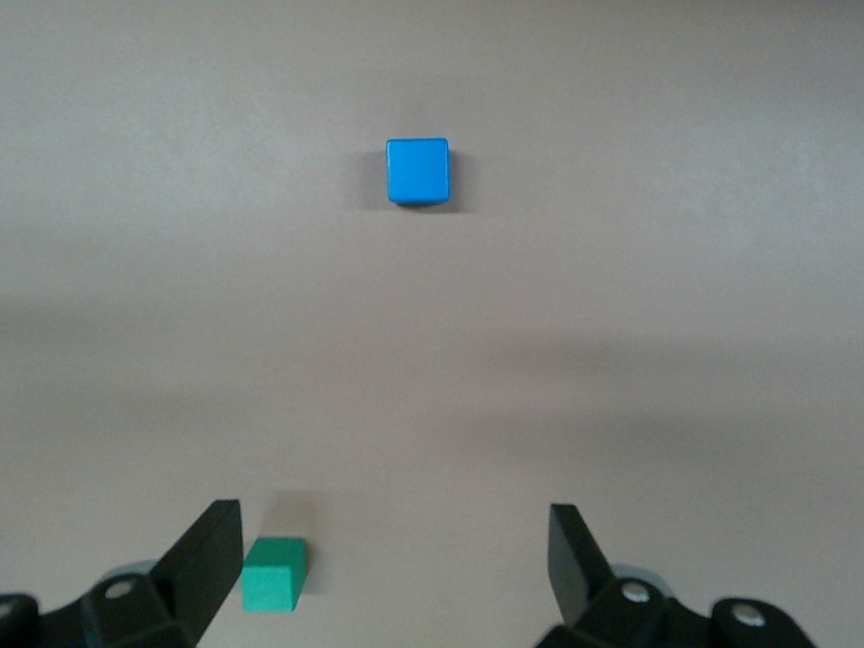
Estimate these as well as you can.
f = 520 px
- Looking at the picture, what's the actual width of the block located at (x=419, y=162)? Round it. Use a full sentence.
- Side to side, the width of the block located at (x=419, y=162) is about 5 cm.
